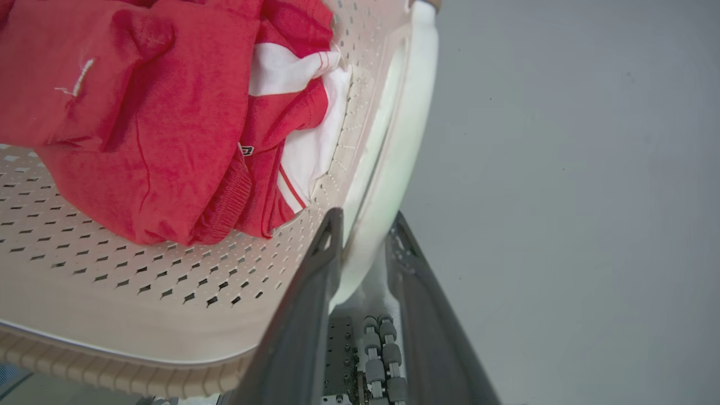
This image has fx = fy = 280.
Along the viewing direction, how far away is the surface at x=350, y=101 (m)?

0.214 m

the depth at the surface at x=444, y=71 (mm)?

383 mm

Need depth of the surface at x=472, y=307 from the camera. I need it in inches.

18.1 in

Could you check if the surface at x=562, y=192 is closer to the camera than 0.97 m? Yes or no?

Yes

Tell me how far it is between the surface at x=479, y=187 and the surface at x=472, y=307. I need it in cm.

20.9 cm

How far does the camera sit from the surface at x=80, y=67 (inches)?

6.2 in

